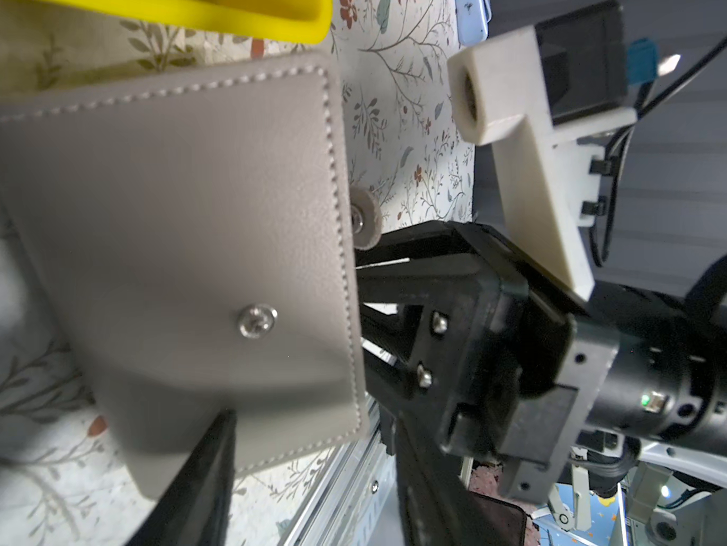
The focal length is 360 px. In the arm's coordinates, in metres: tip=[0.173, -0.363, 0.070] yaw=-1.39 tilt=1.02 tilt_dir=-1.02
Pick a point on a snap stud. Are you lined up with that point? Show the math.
Snap stud: at (256, 319)
Where the gripper would land, going straight down: (289, 425)
Offset right in the picture ≈ -0.010 m
Offset up in the picture ≈ 0.031 m
Picture right, in the arm's axes = (cos(yaw), sin(yaw)) = (cos(-1.39), sin(-1.39)) = (0.180, -0.984)
Picture up, in the arm's axes = (-sin(yaw), cos(yaw)) = (0.984, 0.180)
Move = offset right · picture right + offset up · picture up = -0.010 · (0.180, -0.984) + 0.031 · (0.984, 0.180) = (0.029, 0.015) m
Goal = tip + move = (0.173, -0.363) + (0.029, 0.015) = (0.202, -0.348) m
Length of the move = √(0.029² + 0.015²) = 0.033 m
Lined up (within 0.02 m)? 0.033 ≥ 0.02, so no
